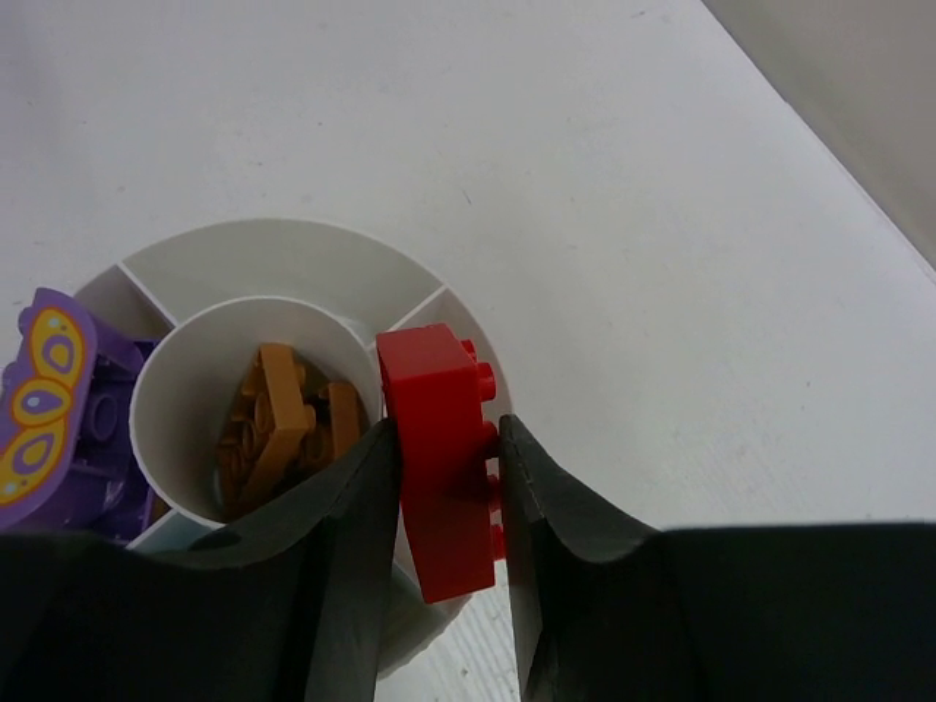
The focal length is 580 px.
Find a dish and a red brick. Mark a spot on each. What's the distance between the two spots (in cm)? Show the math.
Dish: at (278, 234), depth: about 19.9 cm
Red brick: at (435, 388), depth: about 12.8 cm
Gap across the image: about 7.6 cm
Depth gap = 19.9 - 12.8 = 7.1 cm
Straight-line distance = sqrt(gap across the image^2 + depth gap^2) = sqrt(7.6^2 + 7.1^2) = 10.4 cm
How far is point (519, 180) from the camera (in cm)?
34.4
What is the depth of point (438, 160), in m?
0.337
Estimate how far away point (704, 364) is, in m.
0.322
